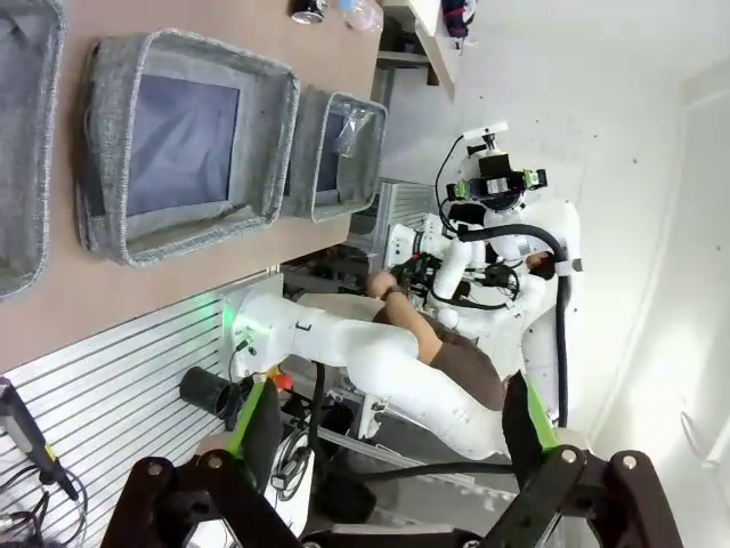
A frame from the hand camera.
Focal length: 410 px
Question: ok so the spot at pixel (x=358, y=409) and the spot at pixel (x=488, y=224), which one is further away from the camera in this shot
Use a full sentence.
Answer: Between the spot at pixel (x=358, y=409) and the spot at pixel (x=488, y=224), the object deeper in the scene is the spot at pixel (x=358, y=409).

Question: Quick one: depth of the spot at pixel (x=542, y=21)? Use a full sentence.
Answer: The spot at pixel (x=542, y=21) lies at roughly 8.6ft from the camera.

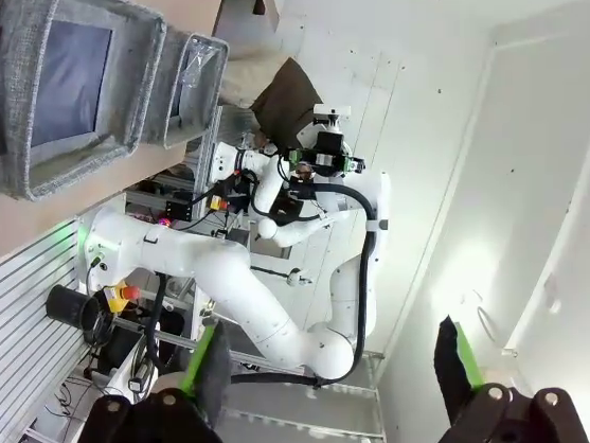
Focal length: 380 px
Question: ok so the spot at pixel (x=96, y=374) and the spot at pixel (x=163, y=160), which one is further away from the camera in this shot
Use a full sentence.
Answer: Between the spot at pixel (x=96, y=374) and the spot at pixel (x=163, y=160), the object deeper in the scene is the spot at pixel (x=96, y=374).

Question: Quick one: depth of the spot at pixel (x=431, y=227)? Use a full sentence.
Answer: The spot at pixel (x=431, y=227) lies at roughly 11.7ft from the camera.

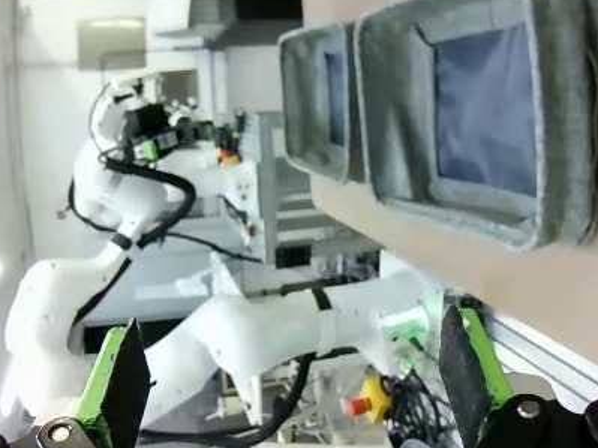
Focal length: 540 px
Question: ok so the spot at pixel (x=0, y=256) and the spot at pixel (x=369, y=246), which one is further away from the camera in this shot
Use a full sentence.
Answer: Between the spot at pixel (x=0, y=256) and the spot at pixel (x=369, y=246), the object deeper in the scene is the spot at pixel (x=0, y=256).

Question: Quick one: depth of the spot at pixel (x=225, y=319)? Use a full sentence.
Answer: The spot at pixel (x=225, y=319) lies at roughly 2.9ft from the camera.

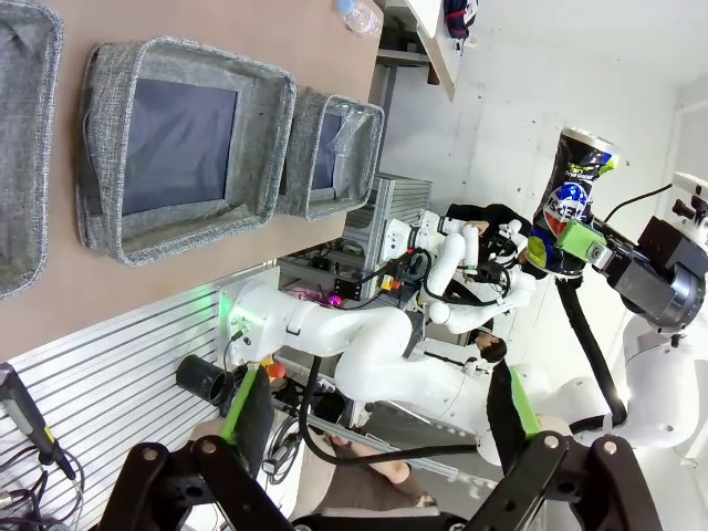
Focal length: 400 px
Question: ok so the spot at pixel (x=77, y=106) and the spot at pixel (x=458, y=183), which one is further away from the camera in this shot
Use a full sentence.
Answer: Between the spot at pixel (x=77, y=106) and the spot at pixel (x=458, y=183), the object deeper in the scene is the spot at pixel (x=458, y=183).

Question: Quick one: depth of the spot at pixel (x=48, y=154)? Use a full sentence.
Answer: The spot at pixel (x=48, y=154) lies at roughly 0.8ft from the camera.

